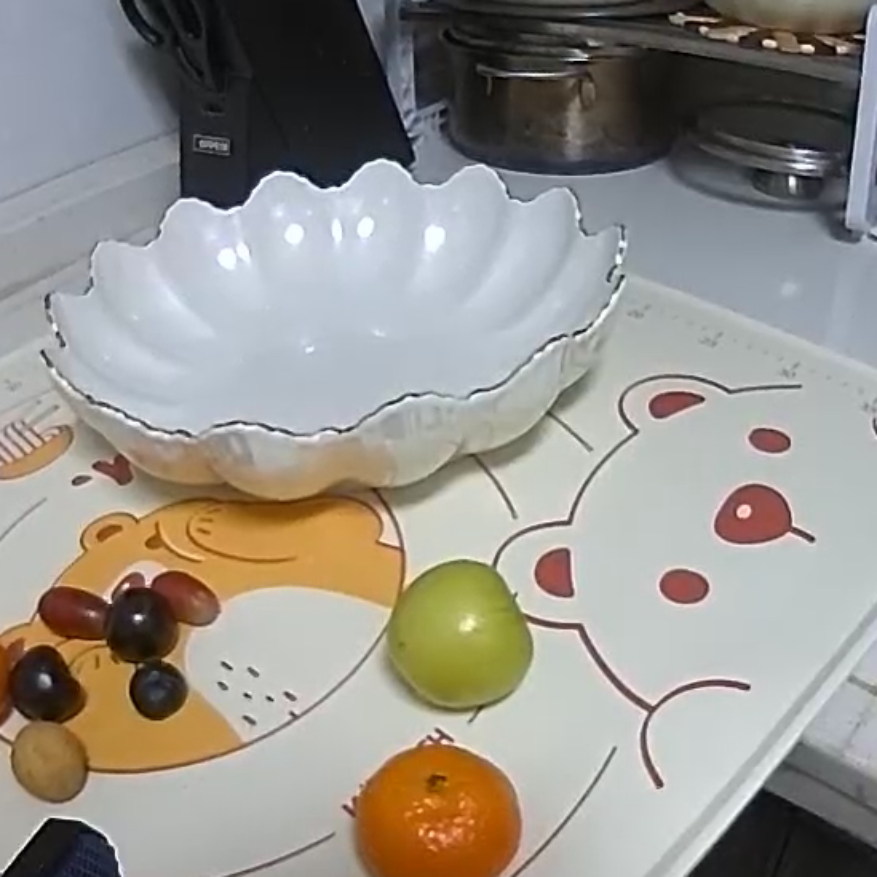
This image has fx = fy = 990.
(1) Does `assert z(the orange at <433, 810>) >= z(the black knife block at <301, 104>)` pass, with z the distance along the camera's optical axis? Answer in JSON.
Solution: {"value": "no"}
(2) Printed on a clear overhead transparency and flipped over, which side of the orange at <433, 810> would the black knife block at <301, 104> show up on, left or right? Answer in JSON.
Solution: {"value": "right"}
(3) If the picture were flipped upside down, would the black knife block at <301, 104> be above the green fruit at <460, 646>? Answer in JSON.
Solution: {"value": "no"}
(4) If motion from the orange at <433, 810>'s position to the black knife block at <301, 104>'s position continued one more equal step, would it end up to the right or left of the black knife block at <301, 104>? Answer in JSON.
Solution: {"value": "left"}
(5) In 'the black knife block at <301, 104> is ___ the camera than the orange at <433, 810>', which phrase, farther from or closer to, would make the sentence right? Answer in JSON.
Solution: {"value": "farther from"}
